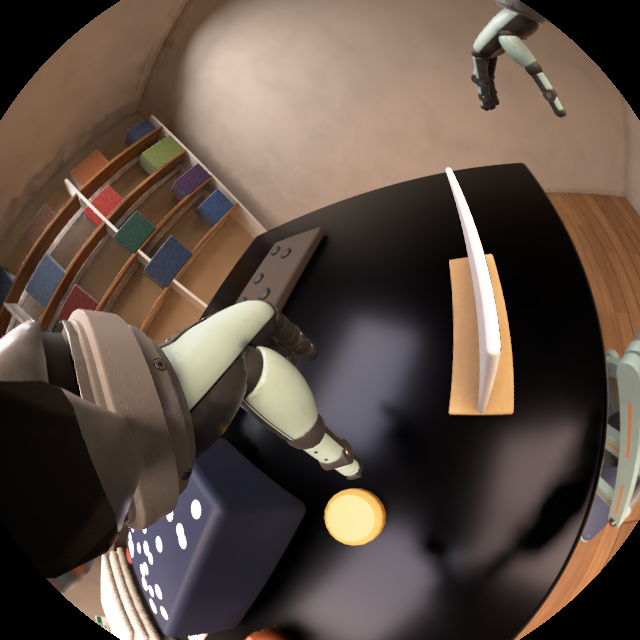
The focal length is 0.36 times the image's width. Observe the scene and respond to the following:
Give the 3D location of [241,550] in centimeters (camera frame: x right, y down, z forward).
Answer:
(-7.9, 23.1, 13.3)

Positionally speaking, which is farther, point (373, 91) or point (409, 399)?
point (373, 91)

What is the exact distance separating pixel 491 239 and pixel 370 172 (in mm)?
1806

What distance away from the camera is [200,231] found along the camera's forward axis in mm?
2216

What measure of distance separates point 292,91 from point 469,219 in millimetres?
2038

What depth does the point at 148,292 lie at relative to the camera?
183.3 centimetres

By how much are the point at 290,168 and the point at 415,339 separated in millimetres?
2260

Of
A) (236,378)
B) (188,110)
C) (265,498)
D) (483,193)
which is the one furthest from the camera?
(188,110)

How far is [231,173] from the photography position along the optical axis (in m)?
2.140

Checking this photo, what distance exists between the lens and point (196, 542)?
11.3 cm

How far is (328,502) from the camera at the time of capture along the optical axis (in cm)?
19.6

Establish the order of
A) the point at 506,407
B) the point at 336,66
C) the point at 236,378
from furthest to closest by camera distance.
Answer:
the point at 336,66, the point at 506,407, the point at 236,378

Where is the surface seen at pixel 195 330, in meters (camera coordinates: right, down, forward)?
(-0.047, 0.004, 0.077)

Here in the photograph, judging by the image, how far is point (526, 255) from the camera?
0.712 ft

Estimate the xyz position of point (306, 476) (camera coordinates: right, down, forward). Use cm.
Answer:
(-1.7, 19.8, 24.0)

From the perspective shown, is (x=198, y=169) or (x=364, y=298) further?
(x=198, y=169)

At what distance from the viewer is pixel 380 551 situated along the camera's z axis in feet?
0.453

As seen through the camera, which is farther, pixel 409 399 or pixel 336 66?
pixel 336 66

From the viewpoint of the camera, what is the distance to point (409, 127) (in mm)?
1150

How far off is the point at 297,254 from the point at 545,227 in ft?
1.728

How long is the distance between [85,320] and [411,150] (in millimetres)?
1986

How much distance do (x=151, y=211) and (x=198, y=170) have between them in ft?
2.170

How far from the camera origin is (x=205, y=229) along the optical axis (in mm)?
2259
